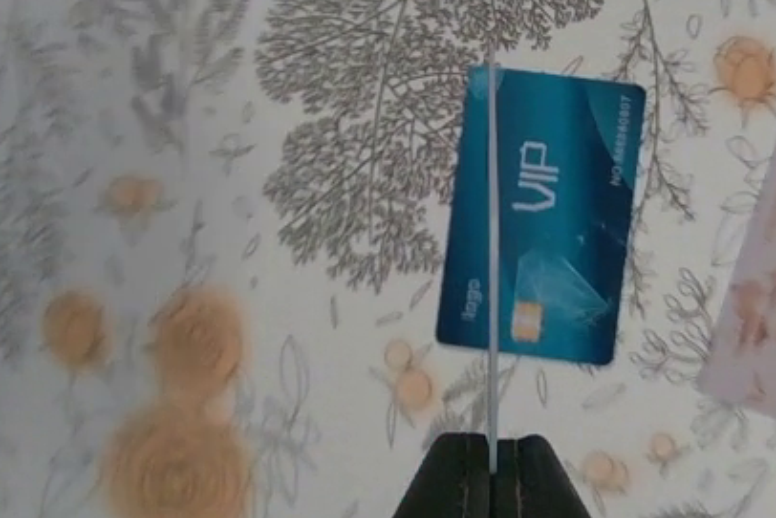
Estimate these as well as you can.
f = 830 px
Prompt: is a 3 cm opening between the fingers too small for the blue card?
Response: yes

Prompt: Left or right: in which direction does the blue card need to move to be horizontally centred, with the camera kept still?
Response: left

